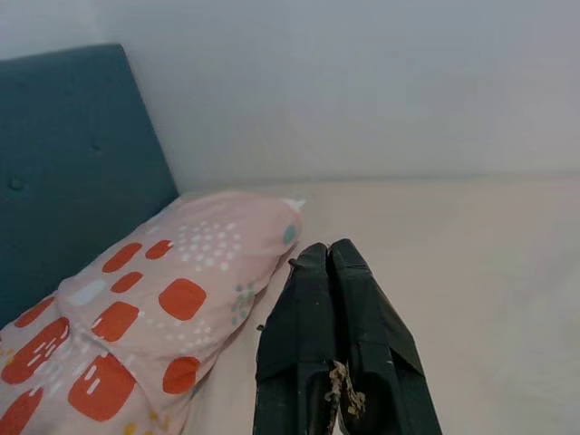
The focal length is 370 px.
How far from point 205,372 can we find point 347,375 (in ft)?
1.734

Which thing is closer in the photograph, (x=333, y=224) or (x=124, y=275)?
(x=124, y=275)

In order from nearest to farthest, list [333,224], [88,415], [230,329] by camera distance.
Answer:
[88,415] < [230,329] < [333,224]

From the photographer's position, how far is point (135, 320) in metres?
0.500

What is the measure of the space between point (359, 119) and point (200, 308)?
1.938ft

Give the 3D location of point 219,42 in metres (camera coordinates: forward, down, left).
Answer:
(0.880, -0.412, 0.168)

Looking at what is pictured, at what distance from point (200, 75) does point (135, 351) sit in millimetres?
707

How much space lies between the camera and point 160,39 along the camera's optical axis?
35.98 inches

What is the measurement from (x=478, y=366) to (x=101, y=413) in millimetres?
471

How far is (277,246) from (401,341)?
0.621 metres

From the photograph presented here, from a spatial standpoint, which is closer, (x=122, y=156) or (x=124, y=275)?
(x=124, y=275)

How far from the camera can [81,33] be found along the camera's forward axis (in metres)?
0.927

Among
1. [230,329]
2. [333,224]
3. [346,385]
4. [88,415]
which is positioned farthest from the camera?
[333,224]

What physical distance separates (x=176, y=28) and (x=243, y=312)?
27.72 inches

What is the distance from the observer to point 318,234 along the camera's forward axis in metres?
0.799

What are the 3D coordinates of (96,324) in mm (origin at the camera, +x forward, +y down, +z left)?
(494, 150, 261)

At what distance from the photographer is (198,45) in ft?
2.942

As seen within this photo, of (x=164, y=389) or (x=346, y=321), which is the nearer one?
(x=346, y=321)

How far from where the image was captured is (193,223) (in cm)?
67.2

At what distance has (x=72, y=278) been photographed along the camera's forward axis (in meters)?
0.630

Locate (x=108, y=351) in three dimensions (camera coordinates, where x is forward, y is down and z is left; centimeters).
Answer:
(46.5, 17.5, 23.1)

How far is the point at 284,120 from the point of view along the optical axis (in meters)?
0.943

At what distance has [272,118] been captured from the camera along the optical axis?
948 millimetres
